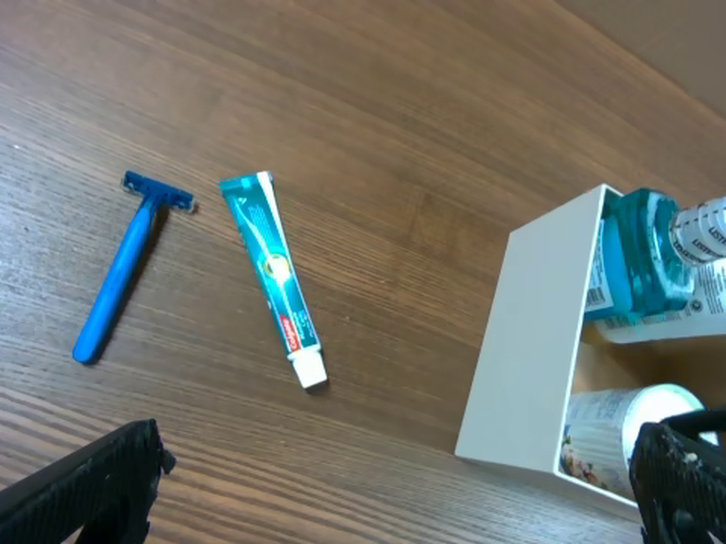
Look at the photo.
How much approach distance remains between the fingertips and the teal laminate toothpaste tube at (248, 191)?
A: 9.4 inches
B: 4.7 inches
C: 18.6 inches
D: 36.8 inches
A
Tell me whether the jaws would still fall short of the blue razor at (161, 195) once pushed 6.3 inches along their axis.
A: Yes
B: No
A
how far sideways is the blue razor at (161, 195) from the tool tip
A: left 5.6 inches
B: right 5.6 inches
A
Relative to the TCP, is the teal laminate toothpaste tube off to the right?
A: Yes
B: No
B
